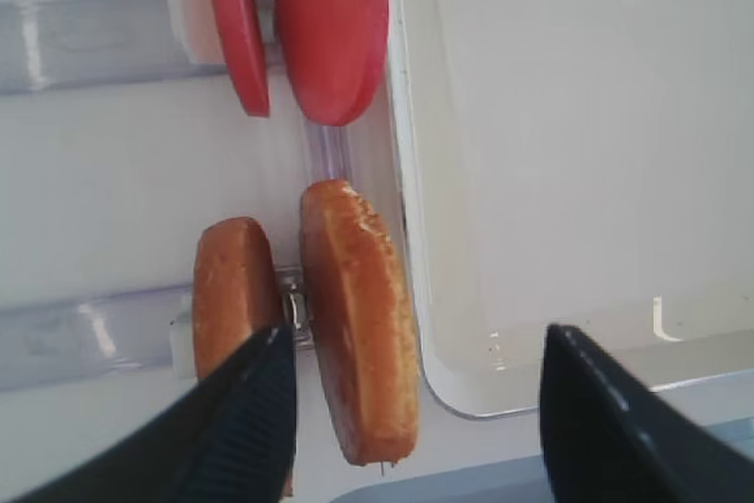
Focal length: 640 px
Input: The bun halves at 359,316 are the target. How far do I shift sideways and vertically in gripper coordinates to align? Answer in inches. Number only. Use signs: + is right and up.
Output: [-0.6, -0.9]
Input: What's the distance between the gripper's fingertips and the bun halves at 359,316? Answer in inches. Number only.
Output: 2.3
